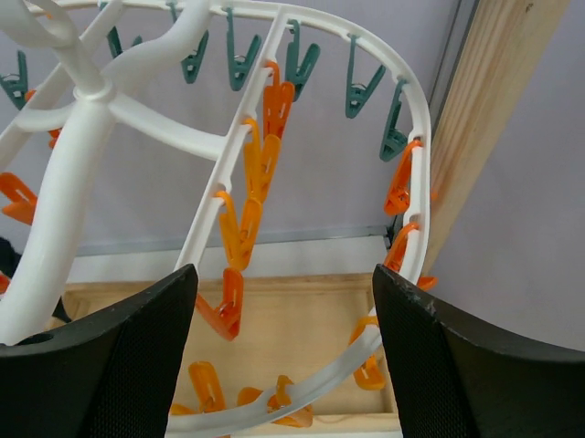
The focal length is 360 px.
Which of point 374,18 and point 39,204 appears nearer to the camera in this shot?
point 39,204

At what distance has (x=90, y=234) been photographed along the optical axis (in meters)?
0.725

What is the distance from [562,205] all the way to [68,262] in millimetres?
374

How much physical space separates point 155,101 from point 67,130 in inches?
13.28

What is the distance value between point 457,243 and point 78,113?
1.572 ft

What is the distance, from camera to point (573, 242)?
0.974 ft

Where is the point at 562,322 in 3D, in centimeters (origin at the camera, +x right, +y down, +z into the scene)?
(23.9, 8.9, 31.3)

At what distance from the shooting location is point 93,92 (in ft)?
0.666

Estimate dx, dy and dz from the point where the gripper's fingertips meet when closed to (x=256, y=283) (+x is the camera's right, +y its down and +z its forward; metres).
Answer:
(-0.059, 0.086, 0.472)

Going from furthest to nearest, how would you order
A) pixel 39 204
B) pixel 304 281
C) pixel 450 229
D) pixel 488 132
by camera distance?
1. pixel 304 281
2. pixel 450 229
3. pixel 488 132
4. pixel 39 204

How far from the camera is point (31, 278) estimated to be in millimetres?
178

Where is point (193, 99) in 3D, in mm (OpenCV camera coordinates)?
(-141, -176, 509)

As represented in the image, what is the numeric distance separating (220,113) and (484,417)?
520 mm

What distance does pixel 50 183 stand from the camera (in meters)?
0.189

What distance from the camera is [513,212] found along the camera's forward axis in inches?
14.69

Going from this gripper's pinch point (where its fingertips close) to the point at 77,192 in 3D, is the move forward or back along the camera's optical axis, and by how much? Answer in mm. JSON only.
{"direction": "forward", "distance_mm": 44}

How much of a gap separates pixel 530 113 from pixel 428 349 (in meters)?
0.340

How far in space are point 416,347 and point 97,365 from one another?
79 mm

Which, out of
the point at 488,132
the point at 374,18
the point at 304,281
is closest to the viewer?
the point at 488,132

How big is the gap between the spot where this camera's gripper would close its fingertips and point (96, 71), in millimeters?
159

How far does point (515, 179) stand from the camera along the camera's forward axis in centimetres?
36.6

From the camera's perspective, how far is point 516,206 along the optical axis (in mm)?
366

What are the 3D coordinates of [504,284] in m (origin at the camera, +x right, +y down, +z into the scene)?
(0.237, 0.070, 0.397)

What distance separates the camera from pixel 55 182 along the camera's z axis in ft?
0.620

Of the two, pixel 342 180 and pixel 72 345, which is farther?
pixel 342 180

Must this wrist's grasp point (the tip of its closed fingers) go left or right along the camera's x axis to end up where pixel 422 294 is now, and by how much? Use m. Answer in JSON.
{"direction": "right", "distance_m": 0.044}
